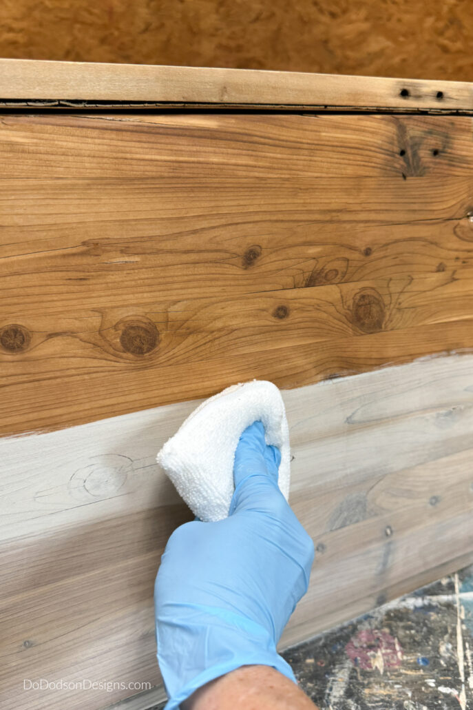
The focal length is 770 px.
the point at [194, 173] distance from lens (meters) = 0.573
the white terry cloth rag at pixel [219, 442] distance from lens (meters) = 0.596
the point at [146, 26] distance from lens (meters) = 0.609
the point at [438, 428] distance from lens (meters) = 0.745
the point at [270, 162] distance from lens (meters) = 0.596
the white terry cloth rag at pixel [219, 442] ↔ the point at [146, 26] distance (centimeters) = 33.2
